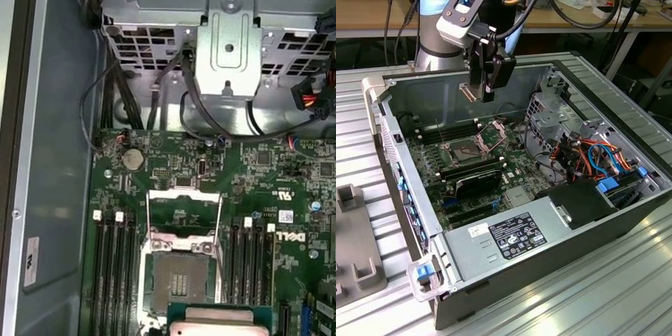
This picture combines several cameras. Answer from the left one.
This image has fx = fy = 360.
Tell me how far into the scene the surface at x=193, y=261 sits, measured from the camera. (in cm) 32.0 cm
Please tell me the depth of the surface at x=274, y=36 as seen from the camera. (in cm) 27.7 cm
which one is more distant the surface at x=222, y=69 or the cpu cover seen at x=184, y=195 the cpu cover seen at x=184, y=195
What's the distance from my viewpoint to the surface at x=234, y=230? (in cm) 31.6 cm
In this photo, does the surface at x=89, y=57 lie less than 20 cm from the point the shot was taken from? no
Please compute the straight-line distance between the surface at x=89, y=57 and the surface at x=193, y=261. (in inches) 8.1 in
